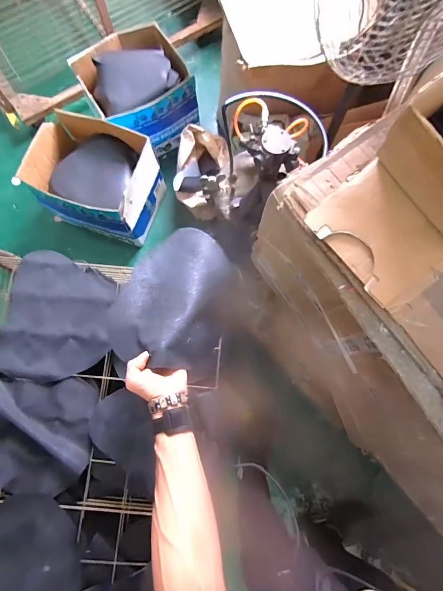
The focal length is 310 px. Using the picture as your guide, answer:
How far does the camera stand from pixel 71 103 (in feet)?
5.419

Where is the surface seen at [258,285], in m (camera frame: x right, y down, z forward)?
(0.165, -0.043, 1.372)

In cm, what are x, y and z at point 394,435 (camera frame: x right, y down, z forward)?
(40.8, 32.9, 73.7)

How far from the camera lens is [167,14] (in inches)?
72.34

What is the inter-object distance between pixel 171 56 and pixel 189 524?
5.635 feet

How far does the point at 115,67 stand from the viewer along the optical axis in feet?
4.536

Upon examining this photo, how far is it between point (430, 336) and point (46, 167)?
1514 mm

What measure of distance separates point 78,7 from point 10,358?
1.964m

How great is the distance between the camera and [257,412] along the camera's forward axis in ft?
4.409

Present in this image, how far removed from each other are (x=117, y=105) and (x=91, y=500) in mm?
1415

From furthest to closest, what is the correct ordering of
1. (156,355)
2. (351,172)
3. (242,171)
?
(242,171)
(351,172)
(156,355)

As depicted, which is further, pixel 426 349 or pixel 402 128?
pixel 426 349

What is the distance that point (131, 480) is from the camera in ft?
2.515

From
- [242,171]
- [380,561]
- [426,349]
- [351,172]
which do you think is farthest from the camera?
[380,561]

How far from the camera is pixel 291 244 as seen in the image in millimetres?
739

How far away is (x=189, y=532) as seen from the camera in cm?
37.8

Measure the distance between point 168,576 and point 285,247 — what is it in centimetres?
64.6

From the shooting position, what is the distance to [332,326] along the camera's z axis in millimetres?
774

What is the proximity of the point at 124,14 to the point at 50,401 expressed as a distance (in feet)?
6.714

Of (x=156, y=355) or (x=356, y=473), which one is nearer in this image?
(x=156, y=355)

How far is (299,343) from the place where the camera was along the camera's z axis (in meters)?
1.334

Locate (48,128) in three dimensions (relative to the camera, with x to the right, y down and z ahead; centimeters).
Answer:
(-73.9, -70.9, 131.3)
